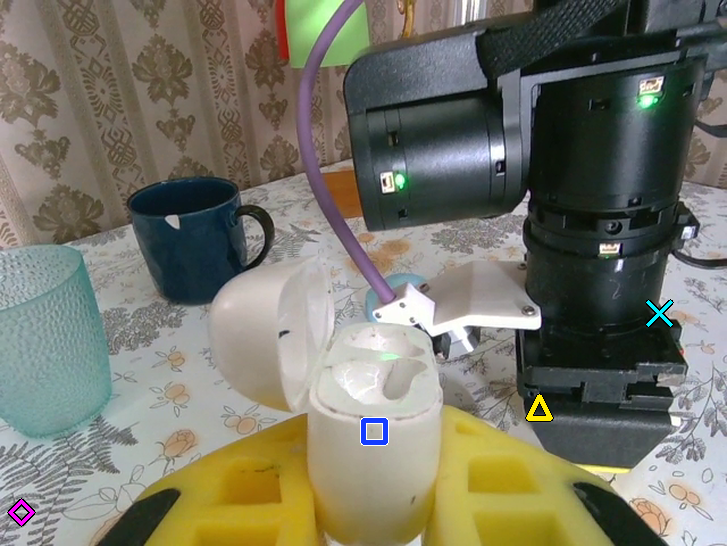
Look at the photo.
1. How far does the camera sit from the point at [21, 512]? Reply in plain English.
Around 8.8 inches.
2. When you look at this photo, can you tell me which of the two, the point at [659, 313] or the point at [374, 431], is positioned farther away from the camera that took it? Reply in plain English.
That's the point at [659, 313].
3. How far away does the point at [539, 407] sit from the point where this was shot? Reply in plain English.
Looks like 7.9 inches.
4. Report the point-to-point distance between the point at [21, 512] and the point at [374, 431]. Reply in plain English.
Looks like 10.4 inches.
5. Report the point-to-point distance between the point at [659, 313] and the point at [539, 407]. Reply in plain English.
I get 2.7 inches.
